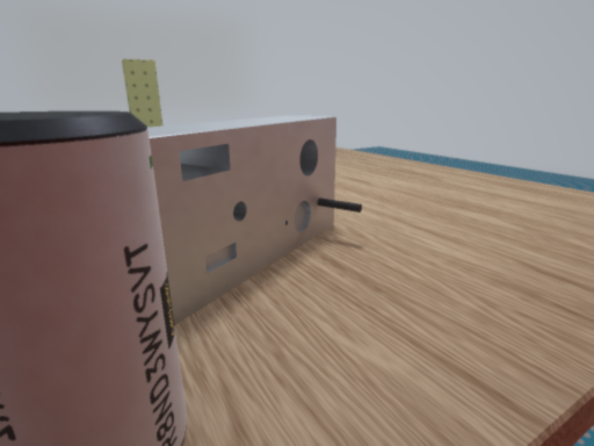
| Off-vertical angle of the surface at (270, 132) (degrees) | 0 |
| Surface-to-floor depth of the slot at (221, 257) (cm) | 0.4 |
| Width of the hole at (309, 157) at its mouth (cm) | 3.1 |
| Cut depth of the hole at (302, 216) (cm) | 0.4 |
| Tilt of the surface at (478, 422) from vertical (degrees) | 90 |
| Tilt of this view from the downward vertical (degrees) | 71 |
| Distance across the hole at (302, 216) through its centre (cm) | 2.8 |
